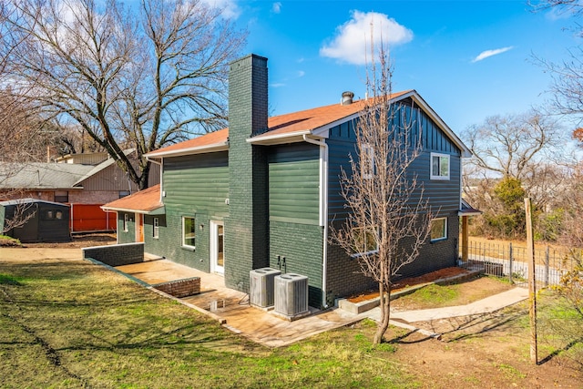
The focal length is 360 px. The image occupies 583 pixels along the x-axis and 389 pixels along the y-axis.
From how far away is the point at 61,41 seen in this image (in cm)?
1800

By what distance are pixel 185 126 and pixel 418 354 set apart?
20458mm

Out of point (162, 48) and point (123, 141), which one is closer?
point (162, 48)

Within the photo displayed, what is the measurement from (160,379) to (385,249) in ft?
13.8

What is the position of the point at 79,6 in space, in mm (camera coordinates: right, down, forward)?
(-10635, -9423, 18031)

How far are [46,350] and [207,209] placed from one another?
8.01 meters

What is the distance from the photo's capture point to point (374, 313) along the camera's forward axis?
9133mm

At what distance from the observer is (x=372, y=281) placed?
36.0 ft

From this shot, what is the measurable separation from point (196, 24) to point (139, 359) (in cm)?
2008

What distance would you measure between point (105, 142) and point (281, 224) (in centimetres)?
1548

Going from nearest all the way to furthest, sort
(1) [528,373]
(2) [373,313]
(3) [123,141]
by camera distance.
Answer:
(1) [528,373] → (2) [373,313] → (3) [123,141]

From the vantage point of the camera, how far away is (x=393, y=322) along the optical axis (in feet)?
27.1

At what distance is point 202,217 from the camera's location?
1375 centimetres

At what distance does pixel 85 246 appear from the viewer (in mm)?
19266

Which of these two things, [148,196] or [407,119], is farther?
[148,196]

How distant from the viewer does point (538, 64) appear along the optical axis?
760 cm

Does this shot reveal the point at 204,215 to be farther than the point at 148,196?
No

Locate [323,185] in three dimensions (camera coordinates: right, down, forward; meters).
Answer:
(0.85, -0.24, 9.47)

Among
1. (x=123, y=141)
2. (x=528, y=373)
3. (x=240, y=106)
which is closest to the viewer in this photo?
(x=528, y=373)

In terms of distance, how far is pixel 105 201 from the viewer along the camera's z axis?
2723 centimetres

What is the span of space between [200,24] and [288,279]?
17897mm

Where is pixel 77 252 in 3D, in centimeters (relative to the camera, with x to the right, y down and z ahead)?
(-1002, 273, 1684)

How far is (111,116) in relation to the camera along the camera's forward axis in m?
21.4
